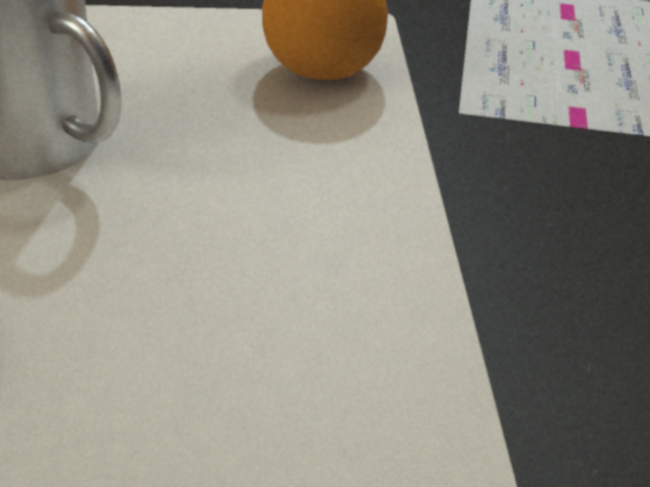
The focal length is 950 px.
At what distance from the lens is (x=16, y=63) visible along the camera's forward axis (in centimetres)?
44.9

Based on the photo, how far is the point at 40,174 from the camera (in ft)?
1.599

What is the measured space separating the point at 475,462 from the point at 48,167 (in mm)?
269

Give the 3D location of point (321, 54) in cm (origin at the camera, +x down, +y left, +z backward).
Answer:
(-11.0, 0.2, -54.8)

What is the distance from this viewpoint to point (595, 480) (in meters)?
0.346

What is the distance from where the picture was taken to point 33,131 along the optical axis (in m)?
0.472

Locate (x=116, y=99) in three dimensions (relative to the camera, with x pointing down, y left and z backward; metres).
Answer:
(-0.068, 0.099, -0.452)

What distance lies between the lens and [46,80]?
462mm

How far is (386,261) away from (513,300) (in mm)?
62

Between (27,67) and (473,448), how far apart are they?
0.273 metres

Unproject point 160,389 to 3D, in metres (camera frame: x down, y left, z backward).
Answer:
(0.057, 0.064, -0.373)

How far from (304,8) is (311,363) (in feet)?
0.781

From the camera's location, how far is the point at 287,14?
54.4 centimetres

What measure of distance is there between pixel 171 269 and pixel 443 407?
14.2 cm

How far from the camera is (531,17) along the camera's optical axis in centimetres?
67.9

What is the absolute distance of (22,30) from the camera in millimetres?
441

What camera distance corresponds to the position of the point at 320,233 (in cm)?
45.9
